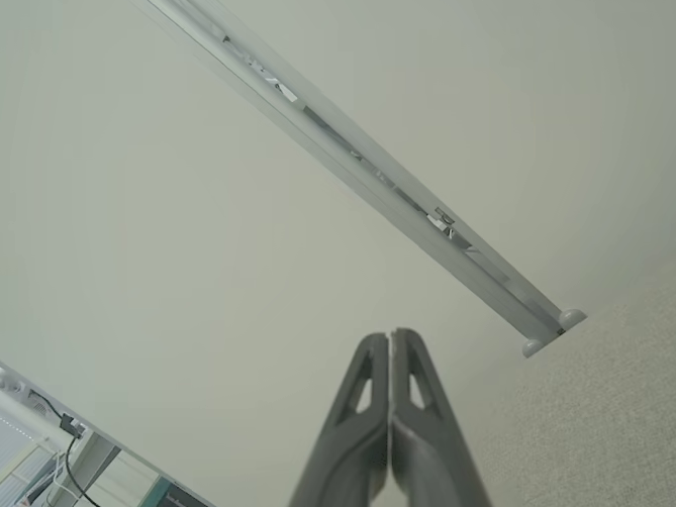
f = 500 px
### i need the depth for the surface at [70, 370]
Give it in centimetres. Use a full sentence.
From where the picture was taken, the surface at [70, 370] is about 119.1 cm away.

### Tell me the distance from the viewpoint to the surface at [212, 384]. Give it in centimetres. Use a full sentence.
The depth of the surface at [212, 384] is 107.3 cm.

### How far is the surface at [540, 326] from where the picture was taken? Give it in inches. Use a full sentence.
The distance from the camera to the surface at [540, 326] is 30.1 in.

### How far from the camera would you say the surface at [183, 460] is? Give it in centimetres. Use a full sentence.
Looking through the camera, the surface at [183, 460] is about 125.0 cm away.

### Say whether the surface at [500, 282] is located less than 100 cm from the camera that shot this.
Yep

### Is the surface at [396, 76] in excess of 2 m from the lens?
Nope

